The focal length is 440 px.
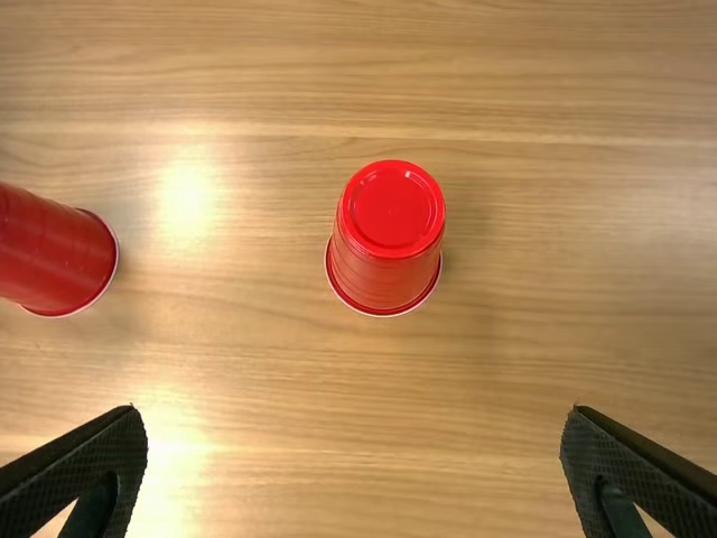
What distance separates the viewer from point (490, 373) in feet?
1.108

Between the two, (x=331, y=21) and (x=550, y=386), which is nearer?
(x=550, y=386)

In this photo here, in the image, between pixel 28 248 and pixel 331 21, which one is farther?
pixel 331 21

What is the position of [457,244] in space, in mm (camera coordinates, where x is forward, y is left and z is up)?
(363, -88, 22)

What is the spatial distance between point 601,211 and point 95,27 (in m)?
0.504

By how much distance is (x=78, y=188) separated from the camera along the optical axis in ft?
1.257

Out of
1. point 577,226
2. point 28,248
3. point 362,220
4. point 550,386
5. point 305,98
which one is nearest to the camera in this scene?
point 362,220

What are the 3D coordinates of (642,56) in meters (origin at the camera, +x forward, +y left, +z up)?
(0.401, -0.272, 0.200)

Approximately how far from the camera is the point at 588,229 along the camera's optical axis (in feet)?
1.192

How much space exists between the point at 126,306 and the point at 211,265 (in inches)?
3.04

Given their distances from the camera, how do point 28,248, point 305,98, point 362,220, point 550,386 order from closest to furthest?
point 362,220 < point 28,248 < point 550,386 < point 305,98

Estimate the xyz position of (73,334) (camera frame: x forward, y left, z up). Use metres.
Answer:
(0.353, 0.227, -0.052)

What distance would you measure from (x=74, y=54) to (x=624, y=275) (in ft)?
1.774

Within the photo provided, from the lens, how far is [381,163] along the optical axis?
257 mm

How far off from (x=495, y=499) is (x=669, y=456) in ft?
0.953

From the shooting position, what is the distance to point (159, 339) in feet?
1.149

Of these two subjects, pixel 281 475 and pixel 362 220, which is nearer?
pixel 362 220

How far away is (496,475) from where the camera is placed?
320 mm

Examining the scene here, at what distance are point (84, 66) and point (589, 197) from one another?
48.2cm

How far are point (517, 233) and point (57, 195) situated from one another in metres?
0.402

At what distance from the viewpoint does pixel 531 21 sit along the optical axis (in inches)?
16.26

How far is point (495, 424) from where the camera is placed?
1.079ft

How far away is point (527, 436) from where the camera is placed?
32.6 centimetres
